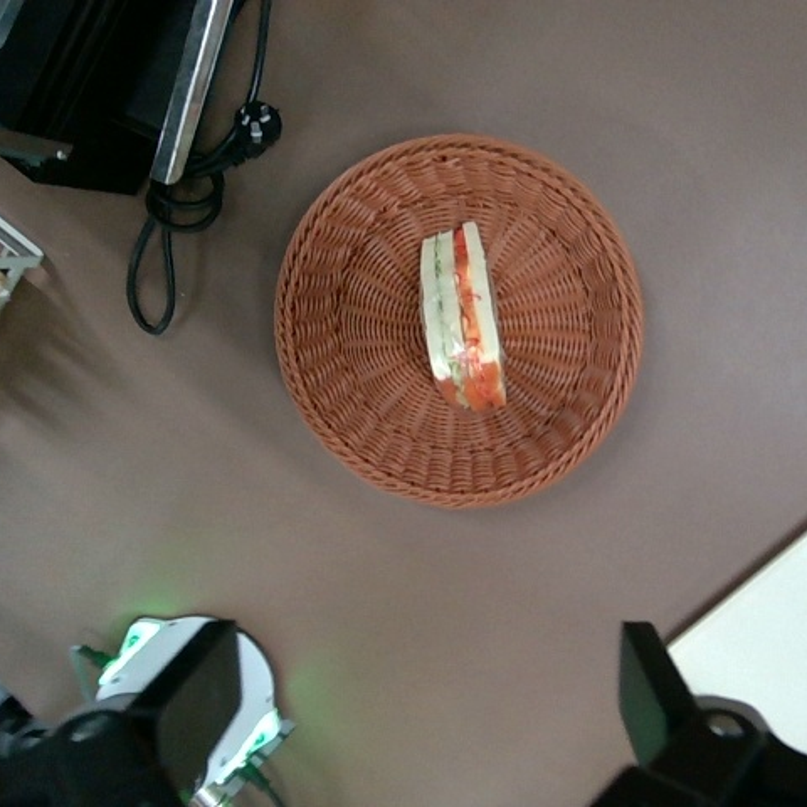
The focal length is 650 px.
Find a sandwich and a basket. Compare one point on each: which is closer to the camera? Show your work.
Sandwich: at (464, 316), depth ≈ 47.2 cm
Basket: at (338, 397), depth ≈ 56.0 cm
Comparison: 47.2 < 56.0
Closer: sandwich
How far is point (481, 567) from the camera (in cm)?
61.9
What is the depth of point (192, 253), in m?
0.588
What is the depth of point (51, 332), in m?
0.623
